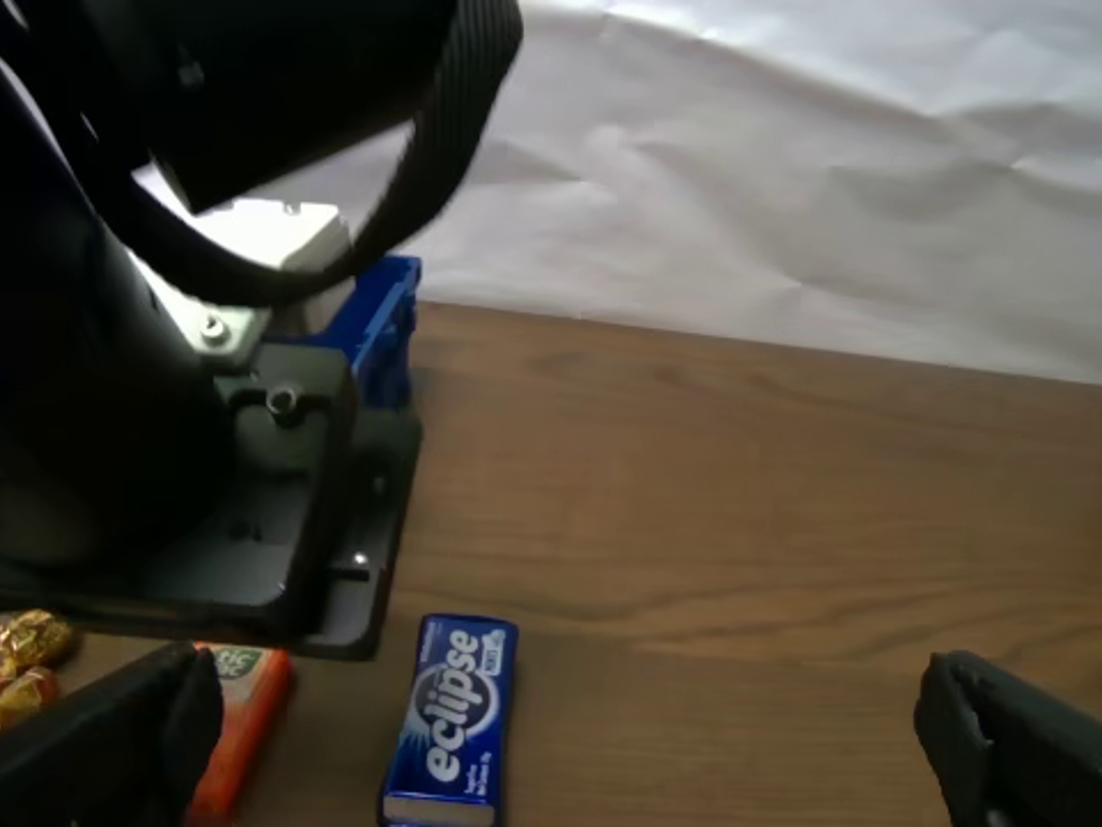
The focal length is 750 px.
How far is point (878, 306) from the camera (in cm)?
62.2
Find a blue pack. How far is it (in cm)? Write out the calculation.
Pixel: (446, 773)
Opposite edges: (405, 718), (505, 727)
Size in pixels = √((505 - 405)² + (727 - 718)²) = 100 px
True size ≈ 3.4 cm
Depth = focal length · true size / size in pixels = 750 · 3.4 / 100 = 25.5 cm
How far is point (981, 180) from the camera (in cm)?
56.0
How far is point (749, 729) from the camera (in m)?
0.299
